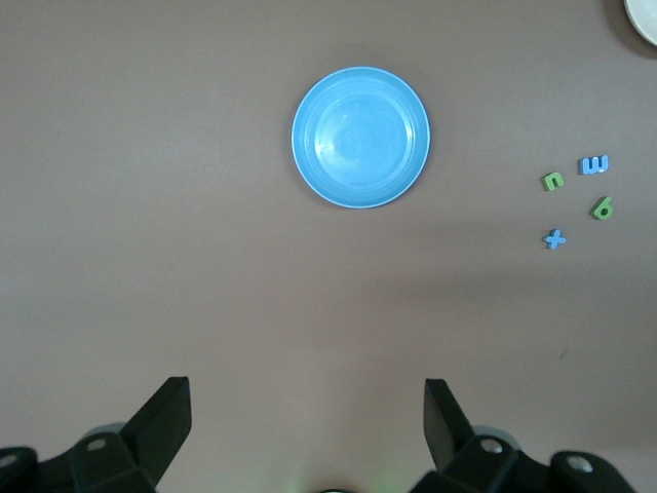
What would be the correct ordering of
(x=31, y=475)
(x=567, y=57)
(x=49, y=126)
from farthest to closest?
(x=49, y=126), (x=567, y=57), (x=31, y=475)

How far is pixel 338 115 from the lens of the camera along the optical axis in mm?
589

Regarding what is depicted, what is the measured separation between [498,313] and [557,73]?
14.58 inches

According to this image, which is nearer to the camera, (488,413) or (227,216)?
(227,216)

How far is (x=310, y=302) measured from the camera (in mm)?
646

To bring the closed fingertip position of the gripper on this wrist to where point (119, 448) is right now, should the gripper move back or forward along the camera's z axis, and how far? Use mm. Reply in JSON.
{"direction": "back", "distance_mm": 61}

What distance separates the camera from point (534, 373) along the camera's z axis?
0.654m

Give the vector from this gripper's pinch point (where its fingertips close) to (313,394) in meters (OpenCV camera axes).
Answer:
(-0.021, 0.182, 0.510)

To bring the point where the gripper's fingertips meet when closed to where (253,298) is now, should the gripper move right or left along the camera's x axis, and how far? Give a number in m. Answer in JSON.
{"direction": "left", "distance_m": 0.118}

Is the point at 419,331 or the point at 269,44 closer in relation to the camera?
the point at 269,44

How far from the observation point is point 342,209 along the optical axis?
2.028ft

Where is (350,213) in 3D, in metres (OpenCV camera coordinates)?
(0.029, -0.059, 0.619)

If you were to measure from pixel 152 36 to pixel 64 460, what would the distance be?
25.16 inches

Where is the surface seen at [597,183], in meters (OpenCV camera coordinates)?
(0.404, -0.103, 0.599)

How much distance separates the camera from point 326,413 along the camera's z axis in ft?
2.230

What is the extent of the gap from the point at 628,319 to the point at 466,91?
0.446 metres

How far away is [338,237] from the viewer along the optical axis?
0.626 m

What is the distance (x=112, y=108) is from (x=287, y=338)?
45.2 centimetres

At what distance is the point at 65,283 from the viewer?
0.655 metres

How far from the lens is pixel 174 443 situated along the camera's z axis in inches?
5.28

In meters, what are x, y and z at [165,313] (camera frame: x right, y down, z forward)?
(-0.275, 0.104, 0.658)

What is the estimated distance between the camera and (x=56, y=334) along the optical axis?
26.43 inches

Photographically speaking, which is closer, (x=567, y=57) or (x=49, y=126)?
(x=567, y=57)

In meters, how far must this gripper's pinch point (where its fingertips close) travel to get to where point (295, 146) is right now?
0.471

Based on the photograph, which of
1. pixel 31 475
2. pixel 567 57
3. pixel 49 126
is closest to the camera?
pixel 31 475

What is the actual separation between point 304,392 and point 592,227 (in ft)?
1.748

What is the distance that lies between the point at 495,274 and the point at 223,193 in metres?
0.446
